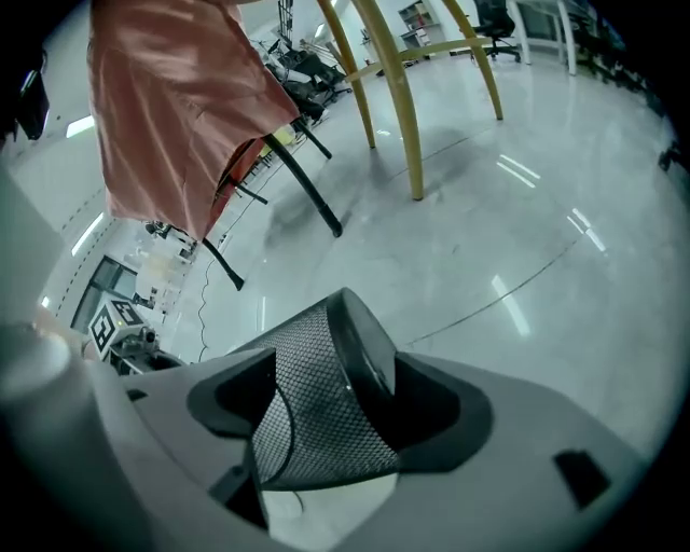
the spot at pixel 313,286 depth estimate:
0.40 meters.
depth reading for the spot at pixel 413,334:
0.24 meters.
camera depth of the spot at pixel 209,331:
0.69 meters.
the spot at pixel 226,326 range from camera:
0.59 meters.
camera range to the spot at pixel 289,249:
0.54 meters.
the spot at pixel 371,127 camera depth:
0.48 meters.
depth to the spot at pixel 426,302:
0.25 meters.
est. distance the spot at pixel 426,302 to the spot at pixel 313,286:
0.26 meters.
